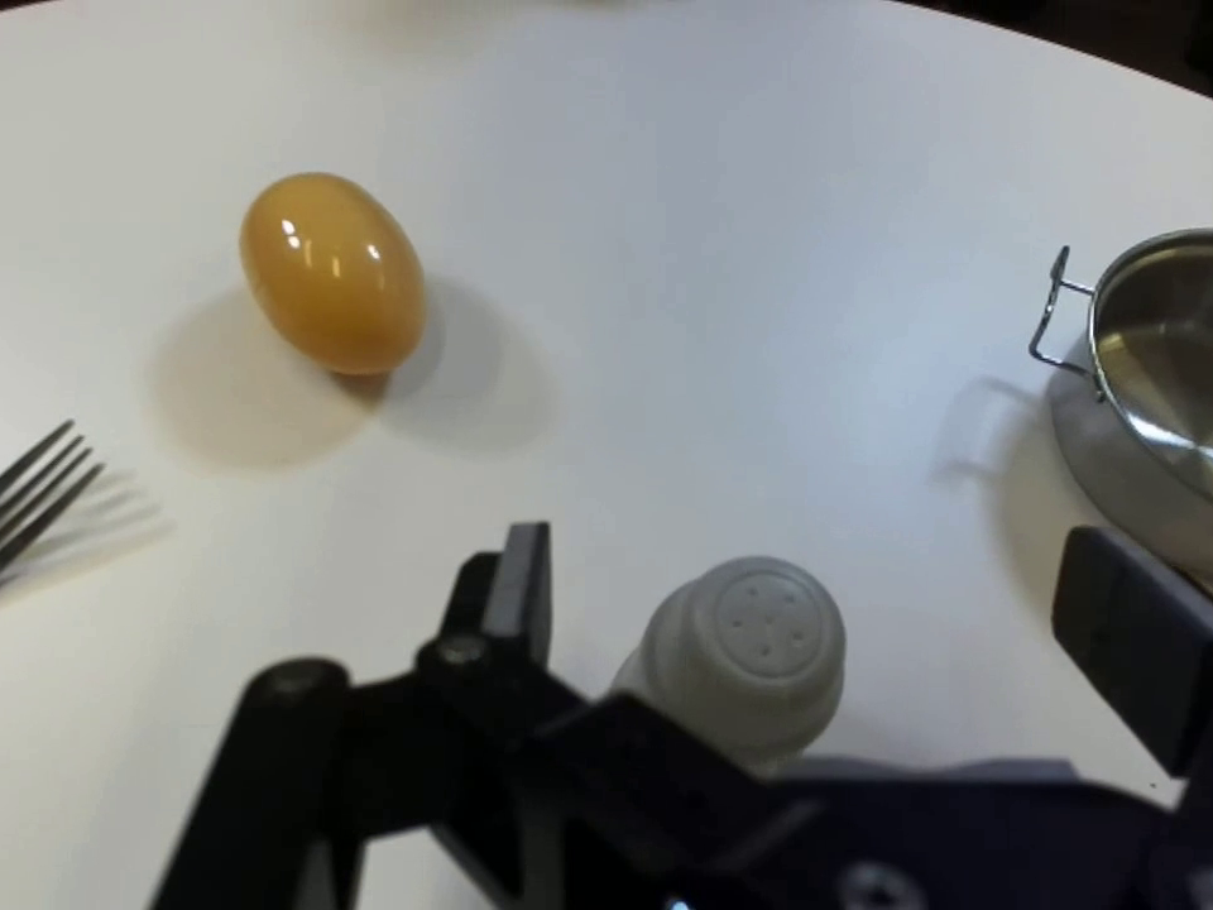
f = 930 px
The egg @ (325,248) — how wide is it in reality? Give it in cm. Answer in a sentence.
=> The width of the egg @ (325,248) is 5.6 centimetres.
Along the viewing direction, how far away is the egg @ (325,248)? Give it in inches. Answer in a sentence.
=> From the lens, the egg @ (325,248) is about 9.2 inches away.
